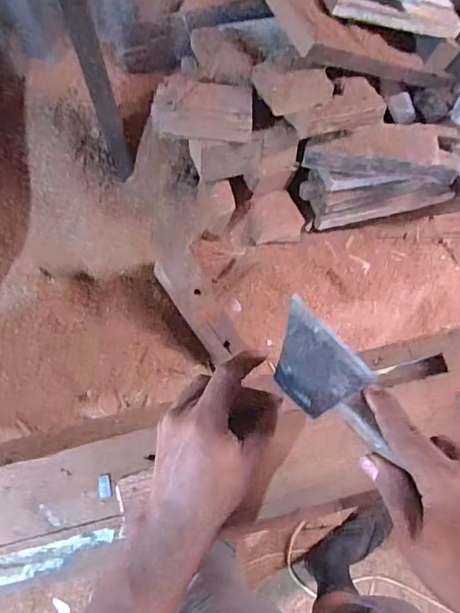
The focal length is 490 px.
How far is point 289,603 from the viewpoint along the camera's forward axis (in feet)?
3.841

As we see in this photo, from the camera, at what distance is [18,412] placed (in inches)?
40.44

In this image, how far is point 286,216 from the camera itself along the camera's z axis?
46.39 inches

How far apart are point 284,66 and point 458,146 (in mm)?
490

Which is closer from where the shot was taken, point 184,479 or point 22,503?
point 184,479

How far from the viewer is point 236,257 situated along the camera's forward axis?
118.1 centimetres

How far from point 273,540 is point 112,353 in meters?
0.646

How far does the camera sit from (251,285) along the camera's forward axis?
120.0 cm

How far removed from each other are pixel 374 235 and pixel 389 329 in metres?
0.254

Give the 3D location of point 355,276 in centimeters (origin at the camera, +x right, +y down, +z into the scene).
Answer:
(33.9, -7.5, 134.2)

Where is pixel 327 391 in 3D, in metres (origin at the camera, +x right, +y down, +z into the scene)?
(0.069, 0.060, 0.338)

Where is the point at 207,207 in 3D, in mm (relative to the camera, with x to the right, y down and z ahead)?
(-48, -207, 1106)

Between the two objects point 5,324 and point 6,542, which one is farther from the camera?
point 5,324

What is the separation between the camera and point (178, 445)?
355mm

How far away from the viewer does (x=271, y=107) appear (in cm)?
101.4

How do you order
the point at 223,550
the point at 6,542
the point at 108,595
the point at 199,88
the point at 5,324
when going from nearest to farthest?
the point at 108,595, the point at 6,542, the point at 199,88, the point at 5,324, the point at 223,550

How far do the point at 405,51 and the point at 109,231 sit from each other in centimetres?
74.3

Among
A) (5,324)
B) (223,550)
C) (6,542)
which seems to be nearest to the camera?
(6,542)

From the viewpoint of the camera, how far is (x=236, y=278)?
1.173 meters

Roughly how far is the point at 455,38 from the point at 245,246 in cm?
63.2

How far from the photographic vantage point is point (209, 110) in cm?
97.7

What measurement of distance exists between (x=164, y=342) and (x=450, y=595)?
89.7cm

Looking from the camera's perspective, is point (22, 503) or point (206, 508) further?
point (22, 503)
